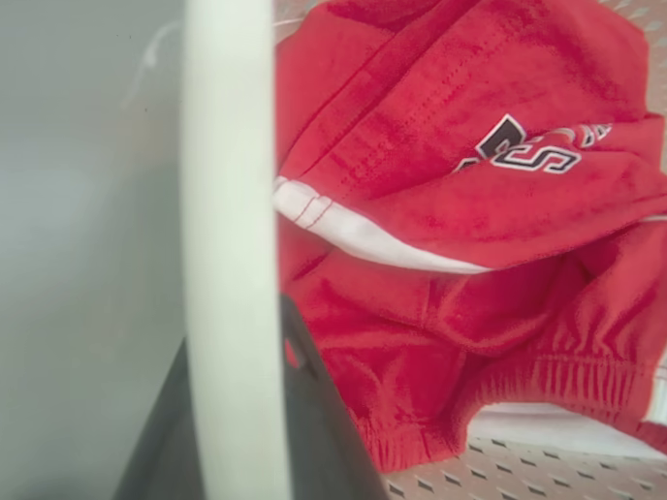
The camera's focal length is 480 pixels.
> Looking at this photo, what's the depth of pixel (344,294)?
18.9 cm.
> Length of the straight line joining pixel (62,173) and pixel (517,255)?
17.7 cm.
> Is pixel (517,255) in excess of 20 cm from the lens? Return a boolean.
False
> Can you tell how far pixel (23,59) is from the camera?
17.8 cm.
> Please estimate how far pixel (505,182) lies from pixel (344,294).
6.9 cm.
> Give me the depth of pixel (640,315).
16.5 cm.
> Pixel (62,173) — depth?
18.5 cm.
